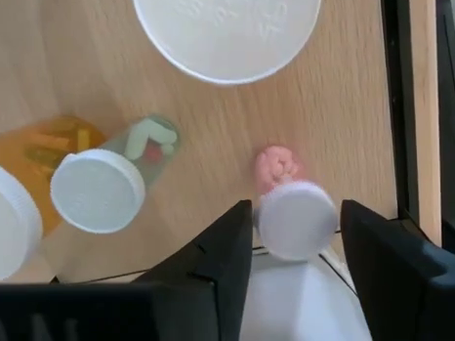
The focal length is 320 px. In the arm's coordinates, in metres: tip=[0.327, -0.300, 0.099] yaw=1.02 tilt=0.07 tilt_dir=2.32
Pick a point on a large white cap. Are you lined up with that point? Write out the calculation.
Large white cap: pixel (225, 28)
Going straight down, the gripper lands at: (305, 219)
Error right in the image ~ -0.024 m
Error up in the image ~ 0.059 m
Image right, in the arm's axes = (cos(yaw), sin(yaw)) = (cos(1.02), sin(1.02)) = (0.523, 0.852)
Image up, in the arm's axes = (-sin(yaw), cos(yaw)) = (-0.852, 0.523)
Move = error right * image right + error up * image up = -0.024 * (0.523, 0.852) + 0.059 * (-0.852, 0.523) = (-0.063, 0.010) m
Goal = tip + move = (0.327, -0.300) + (-0.063, 0.010) = (0.264, -0.290) m
Distance to move = sqrt((-0.063)**2 + 0.010**2) = 0.064 m
Lined up (within 0.02 m)? 0.064 >= 0.02, so no
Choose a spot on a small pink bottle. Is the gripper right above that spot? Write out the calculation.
Small pink bottle: pixel (291, 209)
Going straight down, the gripper lands at: (305, 219)
Error right in the image ~ -0.005 m
Error up in the image ~ 0.006 m
Image right, in the arm's axes = (cos(yaw), sin(yaw)) = (cos(1.02), sin(1.02)) = (0.523, 0.852)
Image up, in the arm's axes = (-sin(yaw), cos(yaw)) = (-0.852, 0.523)
Move = error right * image right + error up * image up = -0.005 * (0.523, 0.852) + 0.006 * (-0.852, 0.523) = (-0.008, -0.001) m
Goal = tip + move = (0.327, -0.300) + (-0.008, -0.001) = (0.319, -0.301) m
Distance to move = sqrt((-0.008)**2 + (-0.001)**2) = 0.008 m
Lined up (within 0.02 m)? 0.008 < 0.02, so yes
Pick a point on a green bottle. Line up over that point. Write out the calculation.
Green bottle: pixel (110, 180)
Going straight down, the gripper lands at: (305, 219)
Error right in the image ~ -0.063 m
Error up in the image ~ 0.015 m
Image right, in the arm's axes = (cos(yaw), sin(yaw)) = (cos(1.02), sin(1.02)) = (0.523, 0.852)
Image up, in the arm's axes = (-sin(yaw), cos(yaw)) = (-0.852, 0.523)
Move = error right * image right + error up * image up = -0.063 * (0.523, 0.852) + 0.015 * (-0.852, 0.523) = (-0.046, -0.046) m
Goal = tip + move = (0.327, -0.300) + (-0.046, -0.046) = (0.281, -0.346) m
Distance to move = sqrt((-0.046)**2 + (-0.046)**2) = 0.065 m
Lined up to begin with (within 0.02 m)? 0.065 >= 0.02, so no
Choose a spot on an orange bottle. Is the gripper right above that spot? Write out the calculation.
Orange bottle: pixel (8, 200)
Going straight down, the gripper lands at: (305, 219)
Error right in the image ~ -0.092 m
Error up in the image ~ 0.010 m
Image right, in the arm's axes = (cos(yaw), sin(yaw)) = (cos(1.02), sin(1.02)) = (0.523, 0.852)
Image up, in the arm's axes = (-sin(yaw), cos(yaw)) = (-0.852, 0.523)
Move = error right * image right + error up * image up = -0.092 * (0.523, 0.852) + 0.010 * (-0.852, 0.523) = (-0.057, -0.073) m
Goal = tip + move = (0.327, -0.300) + (-0.057, -0.073) = (0.270, -0.373) m
Distance to move = sqrt((-0.057)**2 + (-0.073)**2) = 0.093 m
Lined up (within 0.02 m)? 0.093 >= 0.02, so no
